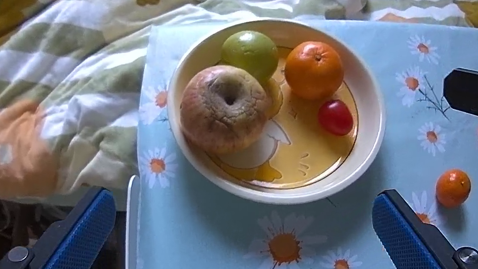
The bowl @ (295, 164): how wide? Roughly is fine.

20 centimetres.

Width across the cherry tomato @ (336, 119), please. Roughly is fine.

4 centimetres.

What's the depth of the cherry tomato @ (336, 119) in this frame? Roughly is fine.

26 centimetres.

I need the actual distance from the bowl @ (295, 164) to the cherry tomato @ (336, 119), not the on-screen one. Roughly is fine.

5 centimetres.

